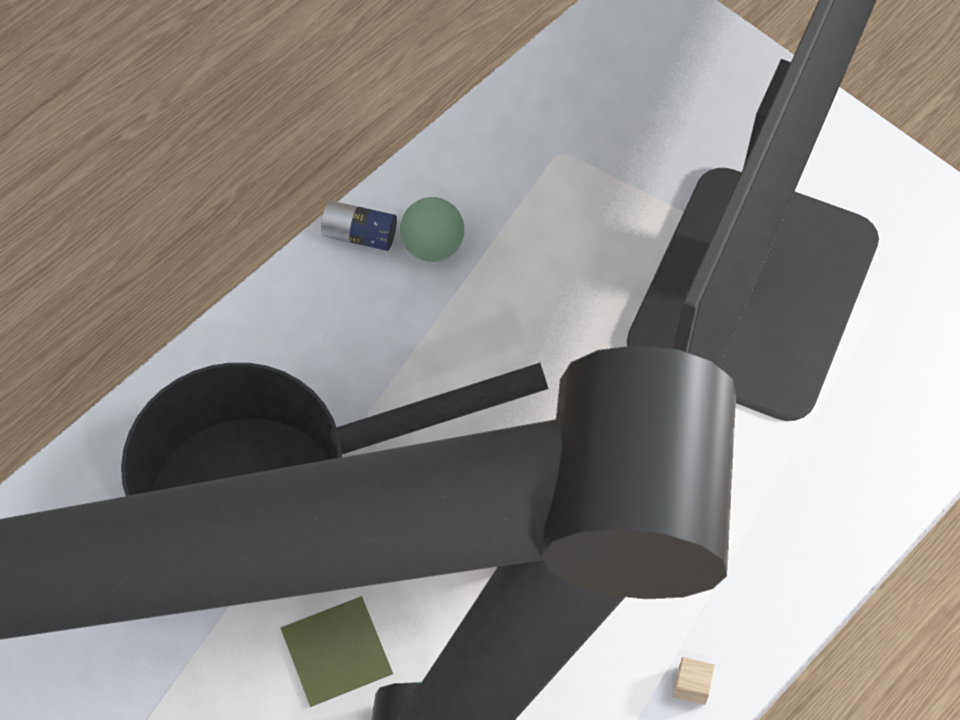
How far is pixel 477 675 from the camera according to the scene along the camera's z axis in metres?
0.881

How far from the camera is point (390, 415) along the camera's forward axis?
1.329m

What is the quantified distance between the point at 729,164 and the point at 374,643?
55.4 cm

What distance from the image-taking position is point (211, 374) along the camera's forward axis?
53.73 inches

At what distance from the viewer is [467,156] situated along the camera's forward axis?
1.569 metres

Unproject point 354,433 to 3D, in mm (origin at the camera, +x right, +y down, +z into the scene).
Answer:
(-98, 57, 1328)

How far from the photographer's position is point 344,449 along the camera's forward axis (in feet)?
4.370

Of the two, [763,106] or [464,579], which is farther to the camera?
[464,579]

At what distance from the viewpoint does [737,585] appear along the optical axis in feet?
4.504

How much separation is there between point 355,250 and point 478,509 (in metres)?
0.852

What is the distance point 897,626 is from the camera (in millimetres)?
2015

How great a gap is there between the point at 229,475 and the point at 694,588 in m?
0.780

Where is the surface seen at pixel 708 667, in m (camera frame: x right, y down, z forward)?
(0.176, 0.236, 1.314)

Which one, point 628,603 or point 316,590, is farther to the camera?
point 628,603

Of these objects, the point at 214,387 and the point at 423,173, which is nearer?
the point at 214,387

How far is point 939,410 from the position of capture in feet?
4.747

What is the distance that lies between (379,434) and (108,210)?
1.079 m
